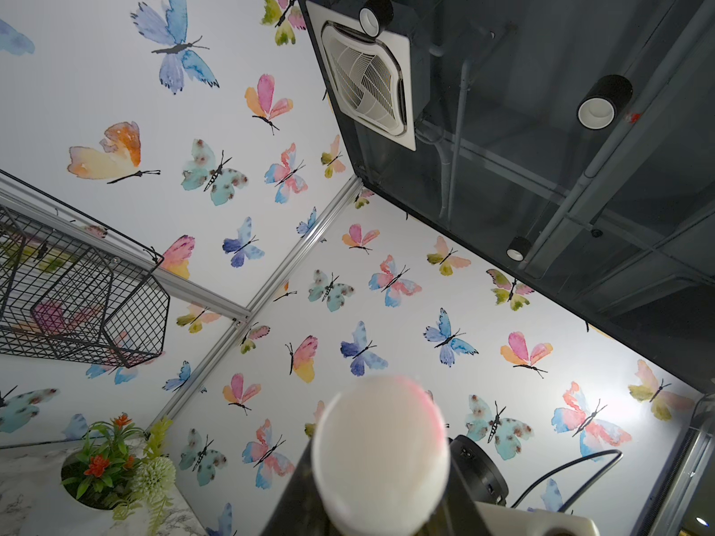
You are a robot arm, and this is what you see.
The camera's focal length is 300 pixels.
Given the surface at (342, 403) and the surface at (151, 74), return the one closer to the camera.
surface at (342, 403)
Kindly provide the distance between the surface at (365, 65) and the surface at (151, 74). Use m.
2.022
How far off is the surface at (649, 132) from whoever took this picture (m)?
1.513
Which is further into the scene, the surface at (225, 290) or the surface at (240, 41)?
surface at (225, 290)
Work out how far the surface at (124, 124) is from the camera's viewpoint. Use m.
0.484
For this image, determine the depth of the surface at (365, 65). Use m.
2.153
